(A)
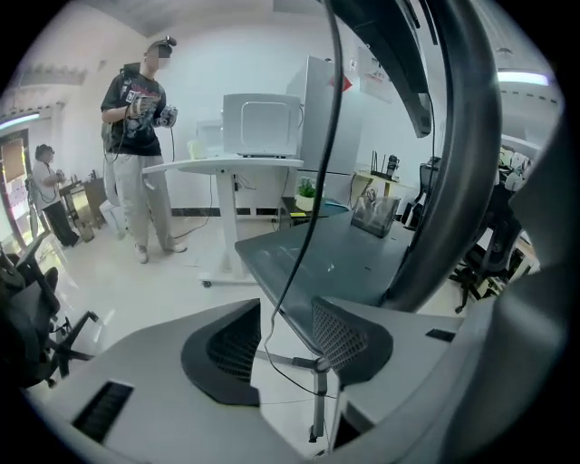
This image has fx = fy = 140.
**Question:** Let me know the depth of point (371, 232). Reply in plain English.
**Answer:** About 0.321 metres from the camera.

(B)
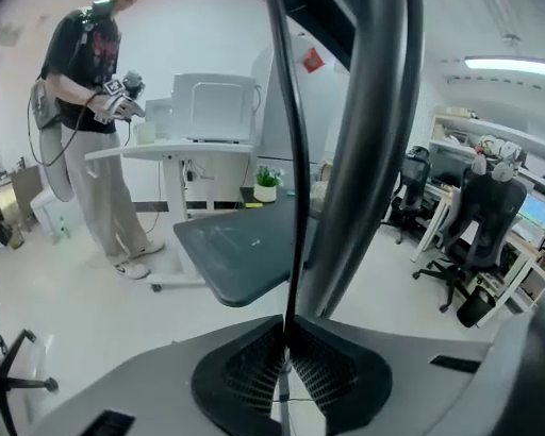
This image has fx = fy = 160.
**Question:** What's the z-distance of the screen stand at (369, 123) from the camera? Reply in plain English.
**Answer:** It's about 0.123 metres away.

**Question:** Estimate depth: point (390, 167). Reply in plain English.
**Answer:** Point (390, 167) sits about 0.130 metres away.

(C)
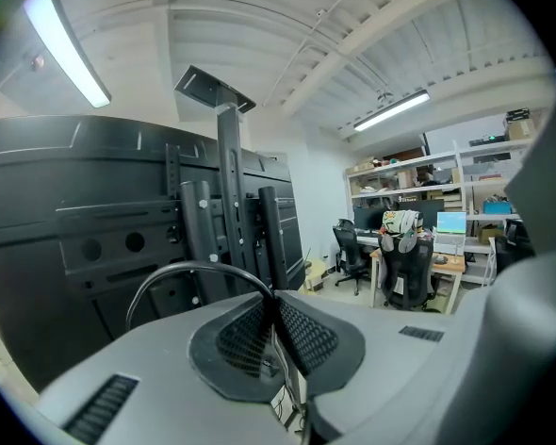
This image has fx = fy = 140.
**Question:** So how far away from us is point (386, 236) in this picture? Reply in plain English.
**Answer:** Somewhere near 1.035 metres.

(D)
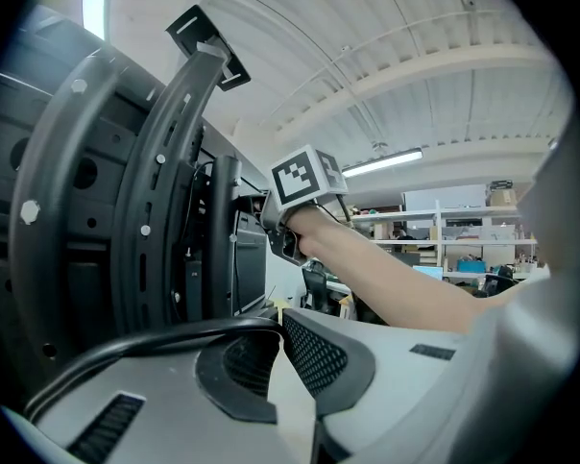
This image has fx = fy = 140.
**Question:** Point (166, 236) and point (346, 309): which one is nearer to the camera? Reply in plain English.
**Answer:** I'd say point (166, 236).

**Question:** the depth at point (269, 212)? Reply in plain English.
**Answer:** The depth is 0.187 metres.

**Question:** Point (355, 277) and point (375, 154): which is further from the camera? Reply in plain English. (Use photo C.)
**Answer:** Probably point (375, 154).

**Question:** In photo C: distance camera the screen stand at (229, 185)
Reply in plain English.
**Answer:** Close to 0.318 metres.

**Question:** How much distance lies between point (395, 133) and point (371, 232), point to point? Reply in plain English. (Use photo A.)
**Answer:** Looks like 1.837 metres.

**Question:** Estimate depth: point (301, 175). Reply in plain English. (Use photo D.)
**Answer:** About 0.152 metres from the camera.

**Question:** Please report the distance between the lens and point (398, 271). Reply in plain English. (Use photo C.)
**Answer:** Point (398, 271) sits about 1.072 metres away.

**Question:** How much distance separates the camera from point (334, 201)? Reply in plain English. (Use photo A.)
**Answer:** That's 0.998 metres.

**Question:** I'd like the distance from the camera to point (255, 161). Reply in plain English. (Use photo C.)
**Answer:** The camera is 0.587 metres from point (255, 161).

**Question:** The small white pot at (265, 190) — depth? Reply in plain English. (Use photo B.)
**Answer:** The camera is 0.860 metres from the small white pot at (265, 190).

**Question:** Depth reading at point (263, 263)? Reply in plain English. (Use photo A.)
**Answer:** Depth: 0.202 metres.

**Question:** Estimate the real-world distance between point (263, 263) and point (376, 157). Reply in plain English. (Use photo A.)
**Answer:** I'd say 1.728 metres.

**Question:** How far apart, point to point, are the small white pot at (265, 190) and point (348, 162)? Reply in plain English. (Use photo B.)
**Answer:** About 0.729 metres apart.

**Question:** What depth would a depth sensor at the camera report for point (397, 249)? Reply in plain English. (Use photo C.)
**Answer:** About 0.968 metres from the camera.

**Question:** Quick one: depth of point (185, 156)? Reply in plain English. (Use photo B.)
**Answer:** Point (185, 156) sits about 0.512 metres away.

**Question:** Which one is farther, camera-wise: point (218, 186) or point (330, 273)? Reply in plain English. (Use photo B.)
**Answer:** Point (218, 186).

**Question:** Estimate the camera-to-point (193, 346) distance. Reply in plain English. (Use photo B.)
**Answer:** It's about 0.059 metres away.

